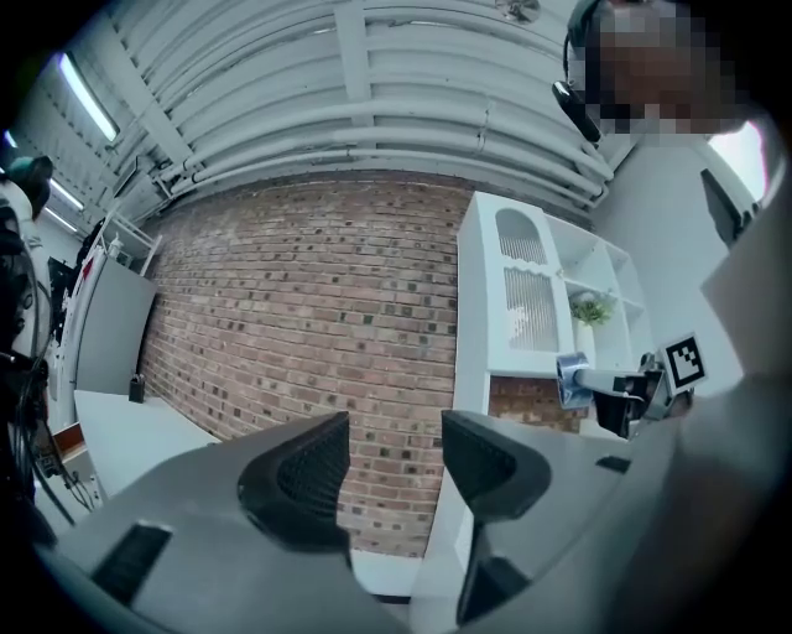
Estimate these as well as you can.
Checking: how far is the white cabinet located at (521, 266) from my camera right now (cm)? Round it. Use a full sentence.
The white cabinet located at (521, 266) has a depth from the camera of 52 cm.
